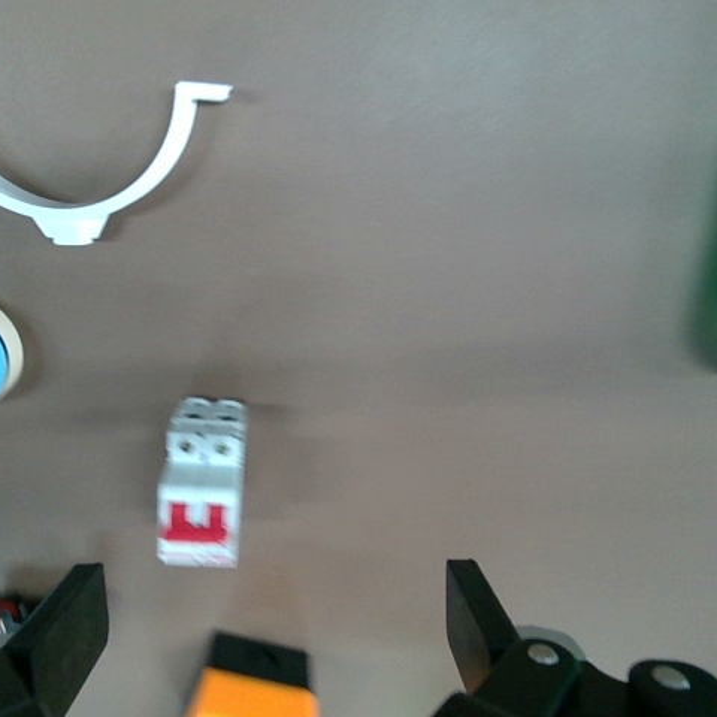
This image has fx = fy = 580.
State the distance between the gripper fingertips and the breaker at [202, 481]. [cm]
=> 12.1 cm away.
